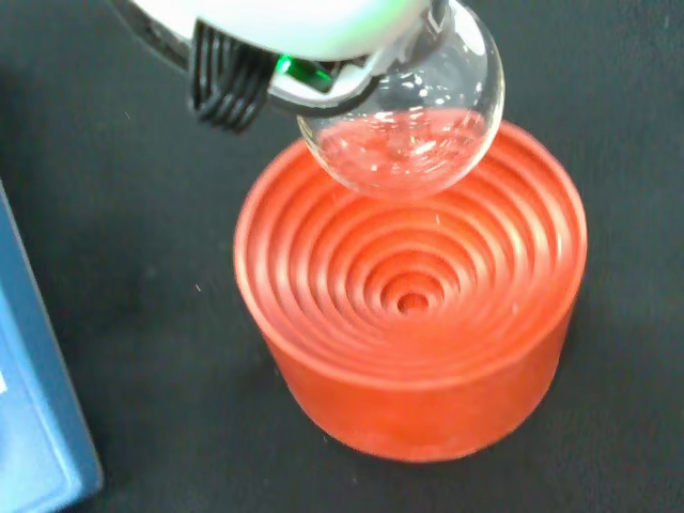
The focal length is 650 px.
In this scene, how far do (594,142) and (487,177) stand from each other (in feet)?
0.264

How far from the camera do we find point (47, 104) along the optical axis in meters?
0.295

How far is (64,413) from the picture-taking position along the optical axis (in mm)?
185

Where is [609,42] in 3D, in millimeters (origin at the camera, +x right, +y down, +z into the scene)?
(110, -90, 275)

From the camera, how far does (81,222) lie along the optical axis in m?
0.257

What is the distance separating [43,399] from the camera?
0.179 meters

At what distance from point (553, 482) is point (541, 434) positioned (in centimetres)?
1.4

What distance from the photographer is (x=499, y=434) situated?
190 millimetres

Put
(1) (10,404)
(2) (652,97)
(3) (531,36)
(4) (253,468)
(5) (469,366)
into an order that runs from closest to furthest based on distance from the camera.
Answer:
(5) (469,366)
(1) (10,404)
(4) (253,468)
(2) (652,97)
(3) (531,36)

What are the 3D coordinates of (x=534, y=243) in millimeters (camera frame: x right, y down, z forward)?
(52, -4, 179)

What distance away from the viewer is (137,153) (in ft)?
0.897

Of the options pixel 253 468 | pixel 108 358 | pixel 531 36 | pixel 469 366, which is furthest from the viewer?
pixel 531 36

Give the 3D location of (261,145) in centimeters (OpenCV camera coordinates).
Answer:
(-3.4, -4.6, 26.8)

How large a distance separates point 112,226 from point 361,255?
110 millimetres

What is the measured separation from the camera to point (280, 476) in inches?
7.73

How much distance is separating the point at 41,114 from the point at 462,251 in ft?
0.672

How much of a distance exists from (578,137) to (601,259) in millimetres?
55

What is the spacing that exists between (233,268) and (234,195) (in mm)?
34

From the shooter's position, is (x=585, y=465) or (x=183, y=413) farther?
(x=183, y=413)

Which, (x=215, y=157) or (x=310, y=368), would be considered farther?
(x=215, y=157)

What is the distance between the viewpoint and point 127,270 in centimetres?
24.2

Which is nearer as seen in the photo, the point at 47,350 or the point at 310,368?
the point at 310,368

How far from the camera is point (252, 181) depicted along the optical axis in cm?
25.8
